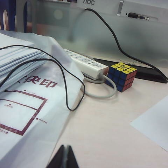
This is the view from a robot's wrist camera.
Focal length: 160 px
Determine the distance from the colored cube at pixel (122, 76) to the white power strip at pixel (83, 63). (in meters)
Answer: 0.120 m.
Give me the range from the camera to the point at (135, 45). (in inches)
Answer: 24.9 in.
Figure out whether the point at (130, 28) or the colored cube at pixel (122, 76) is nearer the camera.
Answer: The colored cube at pixel (122, 76).
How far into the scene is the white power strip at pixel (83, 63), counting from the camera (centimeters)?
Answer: 47.0 cm.
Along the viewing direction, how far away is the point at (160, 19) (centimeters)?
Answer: 69.6 cm.
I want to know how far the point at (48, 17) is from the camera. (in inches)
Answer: 23.9 in.
